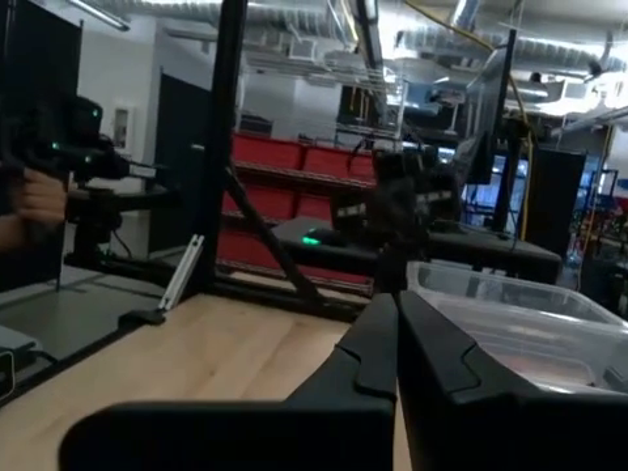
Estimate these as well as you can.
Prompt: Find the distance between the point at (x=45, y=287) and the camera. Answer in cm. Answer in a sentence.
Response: Relative to the camera, the point at (x=45, y=287) sits at a depth of 298.4cm.

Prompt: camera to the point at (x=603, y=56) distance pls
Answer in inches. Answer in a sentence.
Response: Measured from the camera, the point at (x=603, y=56) is 158.7in away.

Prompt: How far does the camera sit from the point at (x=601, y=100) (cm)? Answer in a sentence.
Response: Looking through the camera, the point at (x=601, y=100) is about 475.5cm away.

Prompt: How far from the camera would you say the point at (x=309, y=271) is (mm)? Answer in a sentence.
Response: The point at (x=309, y=271) has a depth from the camera of 1109mm.

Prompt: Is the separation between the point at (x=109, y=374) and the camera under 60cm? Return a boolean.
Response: True

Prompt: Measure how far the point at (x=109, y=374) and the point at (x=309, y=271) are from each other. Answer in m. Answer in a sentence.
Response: Between the point at (x=109, y=374) and the point at (x=309, y=271), the distance is 0.659m.

